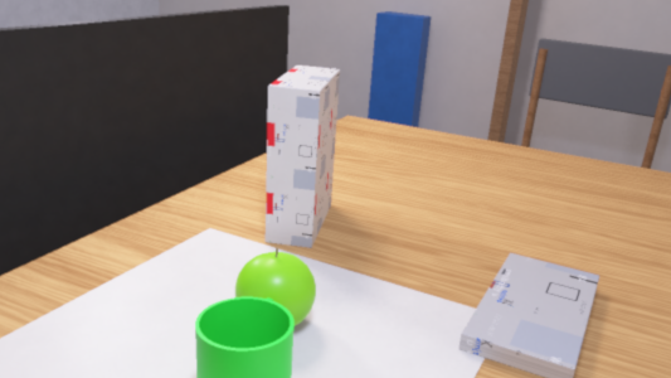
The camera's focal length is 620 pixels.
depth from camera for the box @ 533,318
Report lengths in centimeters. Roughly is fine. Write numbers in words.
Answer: Sixty-five centimetres.
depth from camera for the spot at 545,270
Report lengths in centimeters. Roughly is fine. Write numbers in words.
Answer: Seventy-six centimetres.
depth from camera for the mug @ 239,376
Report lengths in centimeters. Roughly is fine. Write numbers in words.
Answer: Forty-six centimetres.
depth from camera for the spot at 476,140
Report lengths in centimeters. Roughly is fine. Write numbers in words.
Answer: One hundred thirty-eight centimetres.
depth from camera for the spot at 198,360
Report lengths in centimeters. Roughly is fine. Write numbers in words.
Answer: Forty-eight centimetres.
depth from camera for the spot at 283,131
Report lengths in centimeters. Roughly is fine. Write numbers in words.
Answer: Seventy-seven centimetres.
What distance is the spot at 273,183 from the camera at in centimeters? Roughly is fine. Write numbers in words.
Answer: Eighty centimetres.
